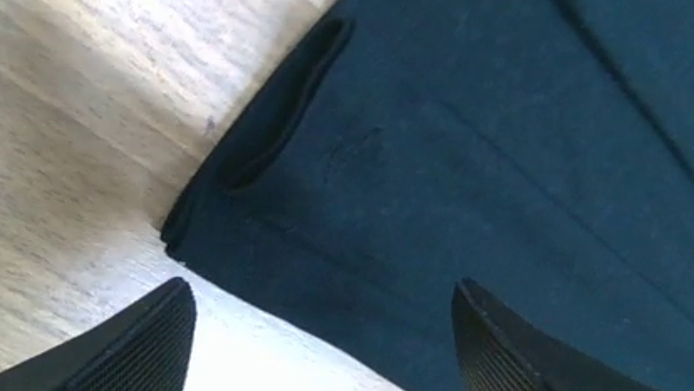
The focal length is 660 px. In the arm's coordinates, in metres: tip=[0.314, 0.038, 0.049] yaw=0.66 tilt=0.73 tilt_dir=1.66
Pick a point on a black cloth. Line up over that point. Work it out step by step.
Black cloth: pixel (448, 135)
Where the gripper would land: (261, 231)
Error right in the picture ≈ 0.061 m
Error up in the picture ≈ 0.023 m
Picture right, in the arm's axes = (cos(yaw), sin(yaw)) = (cos(0.66), sin(0.66)) = (0.790, 0.613)
Picture up, in the arm's axes = (-sin(yaw), cos(yaw)) = (-0.613, 0.790)
Move = error right * picture right + error up * picture up = 0.061 * (0.790, 0.613) + 0.023 * (-0.613, 0.790) = (0.034, 0.056) m
New position = tip + move = (0.314, 0.038) + (0.034, 0.056) = (0.348, 0.094) m
Distance to move = sqrt(0.034^2 + 0.056^2) = 0.066 m
Lined up to begin with (within 0.02 m)? 0.066 >= 0.02, so no
